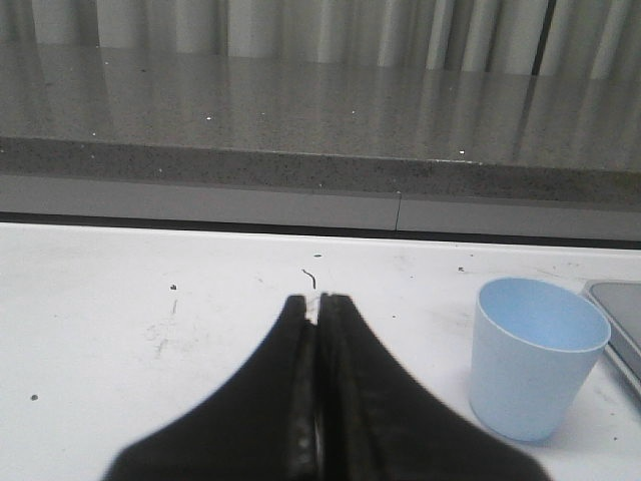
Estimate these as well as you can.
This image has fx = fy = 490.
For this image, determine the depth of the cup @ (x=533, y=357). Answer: 279 mm
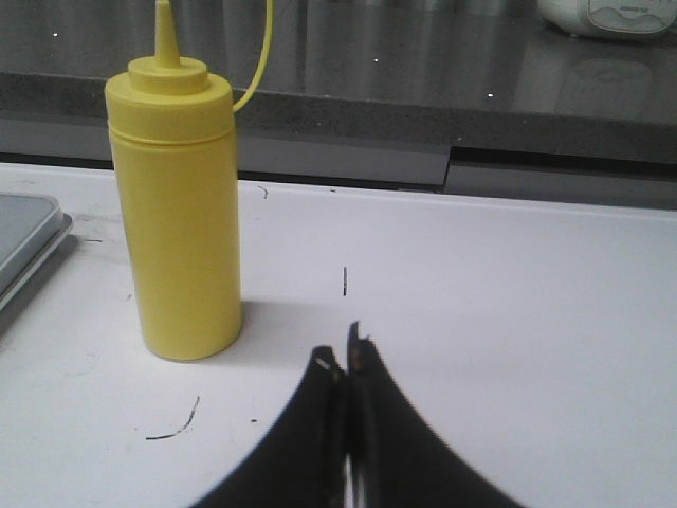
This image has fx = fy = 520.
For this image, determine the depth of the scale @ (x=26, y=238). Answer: 359 mm
